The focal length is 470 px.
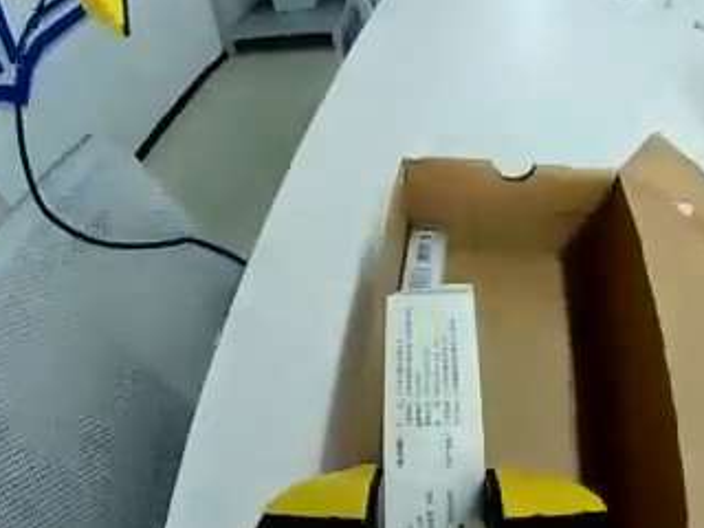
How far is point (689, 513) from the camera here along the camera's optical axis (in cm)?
14.1

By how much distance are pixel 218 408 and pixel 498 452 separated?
19.0 cm

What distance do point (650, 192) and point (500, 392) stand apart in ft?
0.581

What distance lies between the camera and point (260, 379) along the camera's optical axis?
31.8 centimetres

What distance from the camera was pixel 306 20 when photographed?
2.227 metres

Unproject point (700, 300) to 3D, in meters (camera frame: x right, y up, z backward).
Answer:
(0.221, -0.024, -0.235)

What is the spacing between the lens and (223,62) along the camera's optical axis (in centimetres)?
234.8

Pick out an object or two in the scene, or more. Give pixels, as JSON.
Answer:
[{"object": "grey mesh chair", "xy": [34, 405]}]

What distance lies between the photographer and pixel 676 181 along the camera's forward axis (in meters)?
0.270

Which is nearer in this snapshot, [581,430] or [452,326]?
[452,326]

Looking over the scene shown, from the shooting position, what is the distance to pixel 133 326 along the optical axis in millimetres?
298

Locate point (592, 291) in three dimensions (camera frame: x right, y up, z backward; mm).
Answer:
(171, -20, -299)

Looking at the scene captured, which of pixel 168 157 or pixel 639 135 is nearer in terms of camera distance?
pixel 639 135

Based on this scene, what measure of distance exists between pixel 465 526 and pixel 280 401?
219mm

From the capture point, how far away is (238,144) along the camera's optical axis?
6.008 ft

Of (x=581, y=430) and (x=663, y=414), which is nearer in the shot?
(x=663, y=414)

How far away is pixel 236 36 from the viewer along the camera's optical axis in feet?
7.359

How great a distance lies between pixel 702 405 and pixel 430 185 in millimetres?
224
